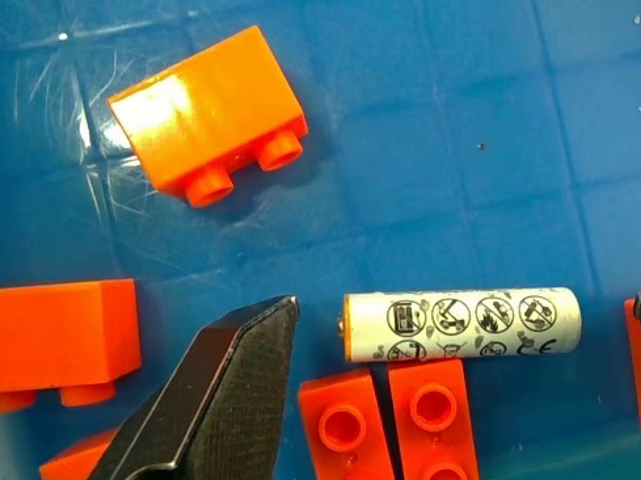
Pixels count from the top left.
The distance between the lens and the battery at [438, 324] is 11.1 centimeters.
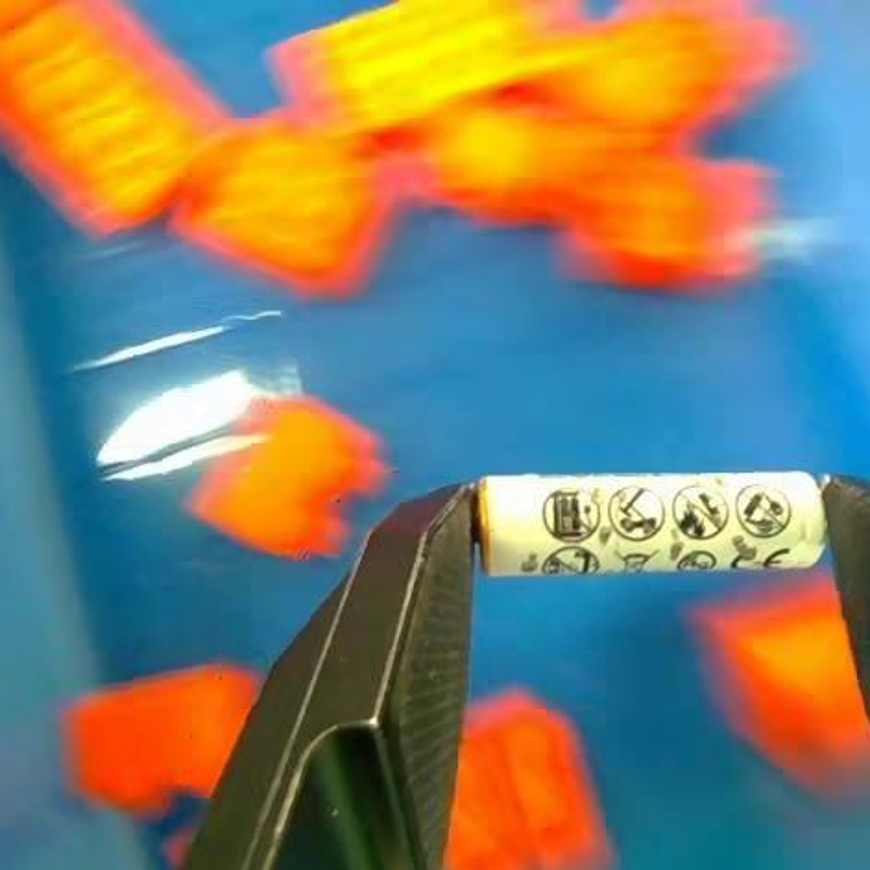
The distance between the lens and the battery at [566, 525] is 9.7 centimeters.
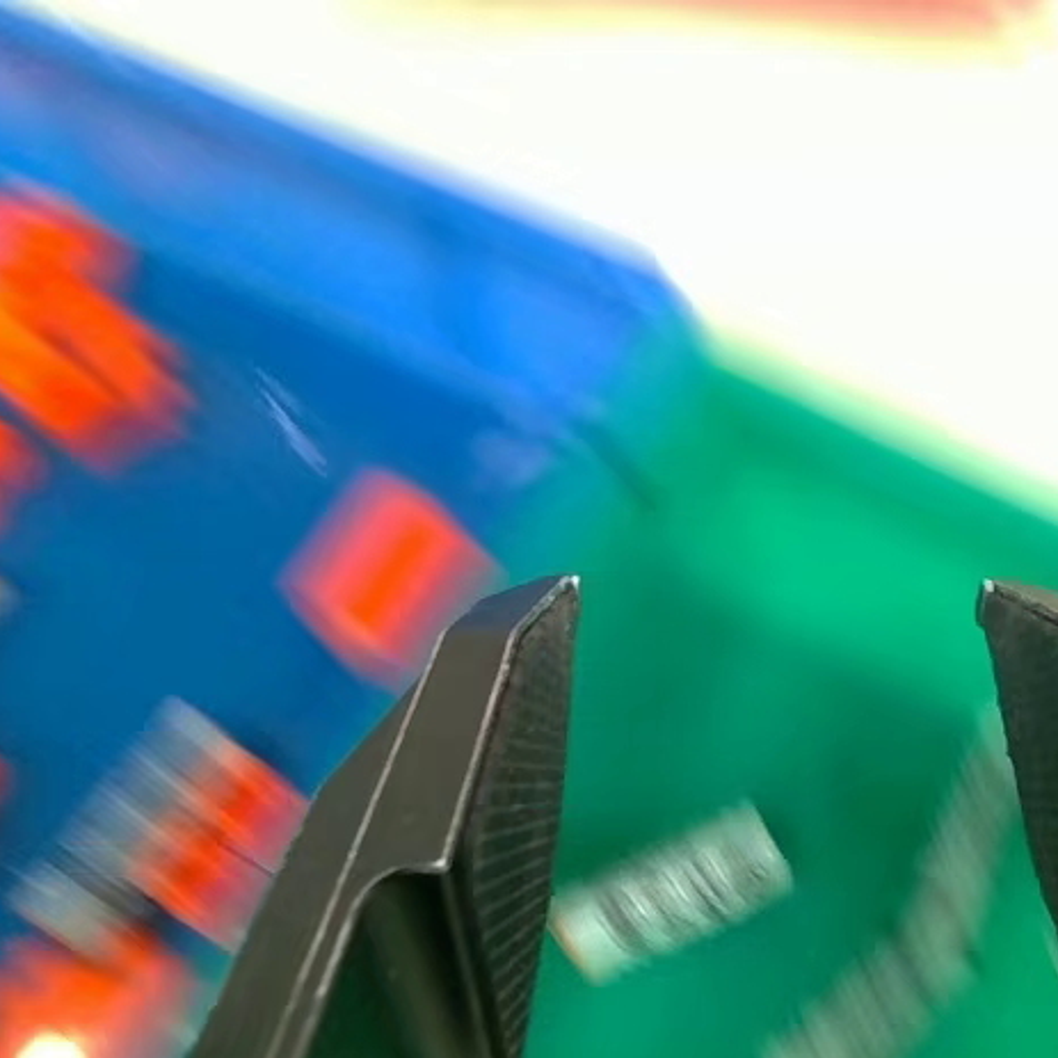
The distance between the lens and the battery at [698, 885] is 19.0 centimeters.
